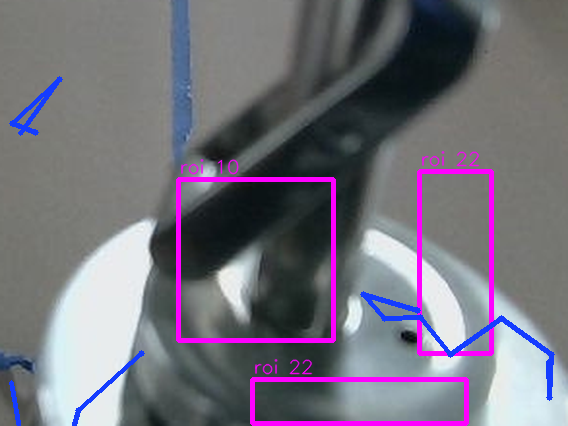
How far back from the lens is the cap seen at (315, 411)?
About 14.8 centimeters from the camera.
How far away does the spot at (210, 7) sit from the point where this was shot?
Roughly 51.1 centimeters.
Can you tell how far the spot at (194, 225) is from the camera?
Approximately 14.2 centimeters.
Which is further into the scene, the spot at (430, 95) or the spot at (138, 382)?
Probably the spot at (138, 382).
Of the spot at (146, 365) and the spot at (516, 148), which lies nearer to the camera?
It's the spot at (146, 365).
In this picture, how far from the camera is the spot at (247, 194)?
I'd estimate 13.9 centimeters.
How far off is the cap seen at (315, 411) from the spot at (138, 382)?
~3.2 centimeters
